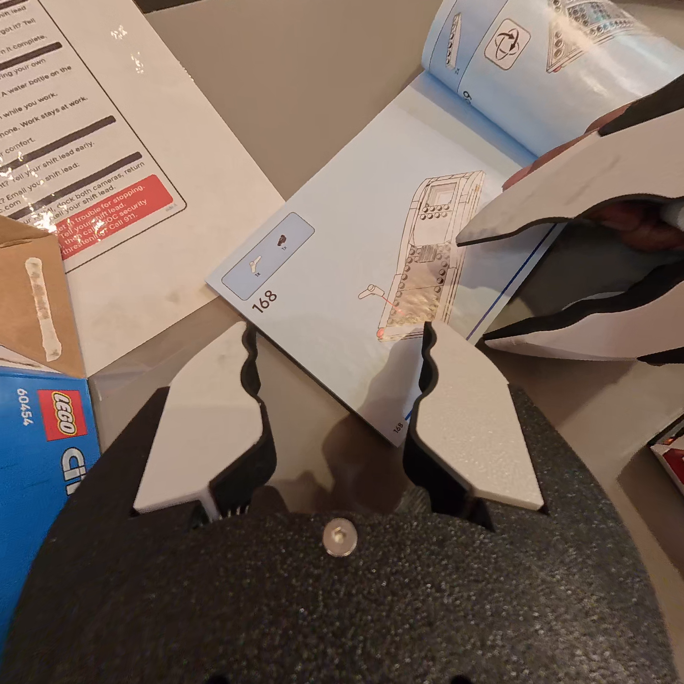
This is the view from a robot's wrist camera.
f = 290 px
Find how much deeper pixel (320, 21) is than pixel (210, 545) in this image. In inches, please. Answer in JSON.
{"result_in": 5.4}
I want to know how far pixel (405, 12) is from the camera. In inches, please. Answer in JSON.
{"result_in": 7.6}
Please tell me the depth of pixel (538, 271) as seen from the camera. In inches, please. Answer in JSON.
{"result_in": 6.6}
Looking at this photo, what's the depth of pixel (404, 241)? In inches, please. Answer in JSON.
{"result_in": 6.3}
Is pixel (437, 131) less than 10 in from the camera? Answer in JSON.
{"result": true}
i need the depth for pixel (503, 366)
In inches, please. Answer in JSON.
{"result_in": 6.1}
